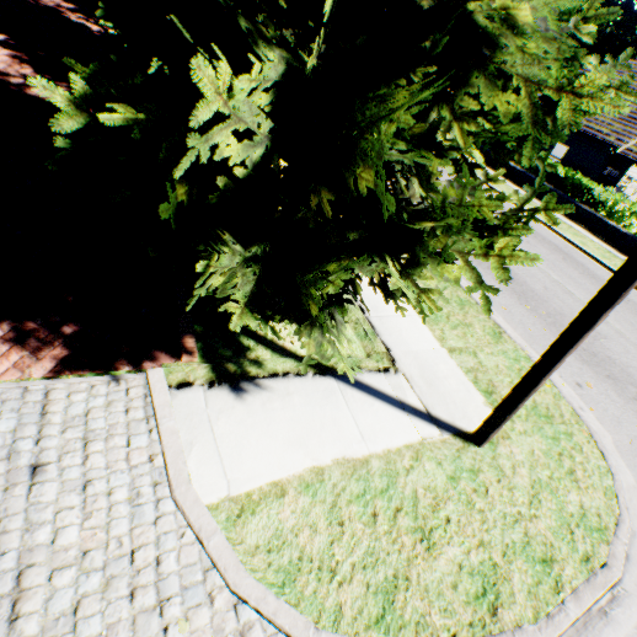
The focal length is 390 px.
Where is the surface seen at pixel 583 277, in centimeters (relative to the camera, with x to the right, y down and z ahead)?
(857, -137, 1236)

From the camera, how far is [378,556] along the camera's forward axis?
379 cm

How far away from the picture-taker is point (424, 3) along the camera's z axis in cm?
341

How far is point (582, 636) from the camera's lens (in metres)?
3.91

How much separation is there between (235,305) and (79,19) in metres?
12.6

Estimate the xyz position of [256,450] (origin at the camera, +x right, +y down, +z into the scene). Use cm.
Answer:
(-64, 136, 423)

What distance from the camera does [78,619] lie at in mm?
2913

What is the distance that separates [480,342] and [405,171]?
4.65 metres

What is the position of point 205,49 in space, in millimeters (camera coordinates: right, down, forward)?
(-891, -2146, 3043)

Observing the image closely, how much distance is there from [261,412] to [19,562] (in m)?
2.29

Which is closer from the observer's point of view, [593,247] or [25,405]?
[25,405]

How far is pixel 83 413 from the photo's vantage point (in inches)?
159

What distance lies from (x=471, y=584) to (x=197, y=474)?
282 cm

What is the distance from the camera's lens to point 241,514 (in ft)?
12.1

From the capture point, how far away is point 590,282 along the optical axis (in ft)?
40.1

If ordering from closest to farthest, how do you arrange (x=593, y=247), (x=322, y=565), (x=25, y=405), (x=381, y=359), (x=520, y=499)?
(x=322, y=565) → (x=25, y=405) → (x=520, y=499) → (x=381, y=359) → (x=593, y=247)

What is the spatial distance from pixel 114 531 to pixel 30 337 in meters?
2.40

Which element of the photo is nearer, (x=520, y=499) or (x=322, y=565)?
(x=322, y=565)

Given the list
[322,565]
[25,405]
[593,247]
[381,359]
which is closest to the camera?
[322,565]

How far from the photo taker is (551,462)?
5.41 meters

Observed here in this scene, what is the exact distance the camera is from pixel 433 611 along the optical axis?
141 inches

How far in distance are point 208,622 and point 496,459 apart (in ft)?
12.4

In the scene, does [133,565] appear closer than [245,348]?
Yes
